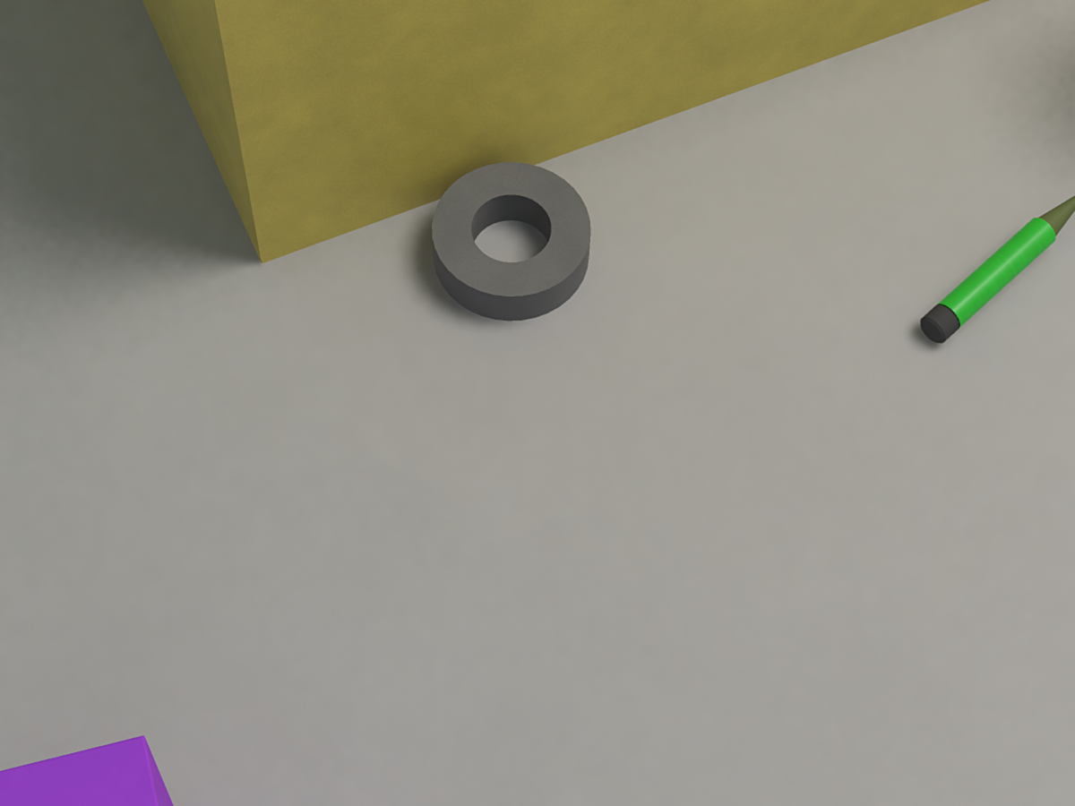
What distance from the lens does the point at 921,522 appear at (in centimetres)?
84.1

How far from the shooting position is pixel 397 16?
31.19 inches

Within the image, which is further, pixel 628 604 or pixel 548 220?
pixel 548 220

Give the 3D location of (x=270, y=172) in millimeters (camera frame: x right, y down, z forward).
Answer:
(-101, -88, 840)

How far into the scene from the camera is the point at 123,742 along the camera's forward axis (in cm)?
71.6

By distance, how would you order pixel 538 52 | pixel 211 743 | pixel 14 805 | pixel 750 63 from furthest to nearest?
pixel 750 63, pixel 538 52, pixel 211 743, pixel 14 805

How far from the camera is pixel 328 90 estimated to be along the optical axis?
81.2 centimetres

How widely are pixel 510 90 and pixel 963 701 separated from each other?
0.952 ft

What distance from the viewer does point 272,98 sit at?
802 millimetres

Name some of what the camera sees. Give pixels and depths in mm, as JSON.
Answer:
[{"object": "marker", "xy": [995, 273], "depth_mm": 879}]

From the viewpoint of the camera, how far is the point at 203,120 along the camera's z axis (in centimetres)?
89.9

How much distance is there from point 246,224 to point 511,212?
0.107 metres

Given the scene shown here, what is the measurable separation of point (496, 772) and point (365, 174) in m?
0.241

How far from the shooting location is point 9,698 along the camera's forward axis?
801 millimetres

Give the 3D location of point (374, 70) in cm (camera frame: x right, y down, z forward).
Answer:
(-6.0, -12.3, 81.3)

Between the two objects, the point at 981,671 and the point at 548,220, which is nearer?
the point at 981,671

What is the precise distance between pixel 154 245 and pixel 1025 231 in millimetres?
352

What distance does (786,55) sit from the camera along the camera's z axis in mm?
927
